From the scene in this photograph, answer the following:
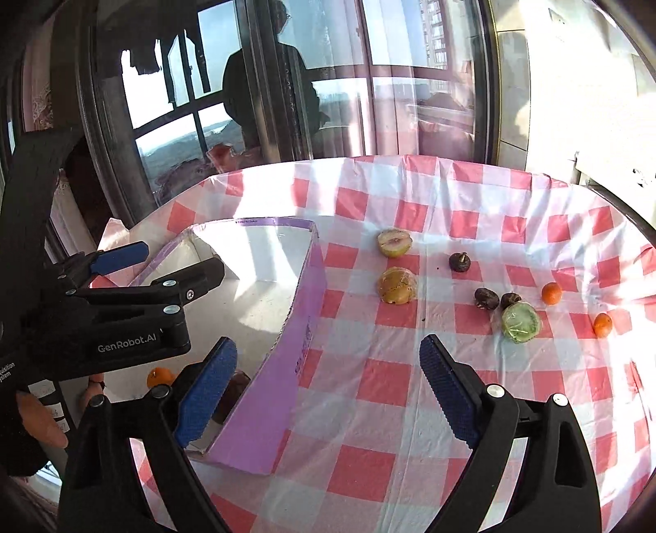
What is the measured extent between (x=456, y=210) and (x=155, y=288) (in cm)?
45.9

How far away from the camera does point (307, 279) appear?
0.889 feet

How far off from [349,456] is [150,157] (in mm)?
2739

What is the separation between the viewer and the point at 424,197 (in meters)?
0.410

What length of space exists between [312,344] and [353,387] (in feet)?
0.272

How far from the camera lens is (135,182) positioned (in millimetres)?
1783

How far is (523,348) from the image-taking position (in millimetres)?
257

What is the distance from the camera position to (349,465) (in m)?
0.197

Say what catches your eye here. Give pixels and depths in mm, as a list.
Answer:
- pale halved fruit (393, 242): 431 mm
- yellow-brown fruit (397, 286): 350 mm
- green wrapped fruit (521, 322): 256 mm
- small orange (159, 376): 258 mm
- pink-and-white checked cloth (389, 390): 259 mm

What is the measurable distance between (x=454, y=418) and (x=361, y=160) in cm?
40.7

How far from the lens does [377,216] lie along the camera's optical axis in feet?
1.480

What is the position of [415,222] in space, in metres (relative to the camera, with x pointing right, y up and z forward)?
(0.159, 0.091, 0.441)

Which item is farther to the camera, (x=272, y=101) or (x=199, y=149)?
(x=199, y=149)

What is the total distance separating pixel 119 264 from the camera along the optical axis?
0.157m

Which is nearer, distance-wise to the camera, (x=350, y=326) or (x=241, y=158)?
(x=350, y=326)

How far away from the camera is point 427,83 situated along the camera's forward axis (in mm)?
489

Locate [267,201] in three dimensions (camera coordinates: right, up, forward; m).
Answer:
(-0.120, 0.137, 0.468)

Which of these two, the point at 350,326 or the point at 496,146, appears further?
the point at 496,146
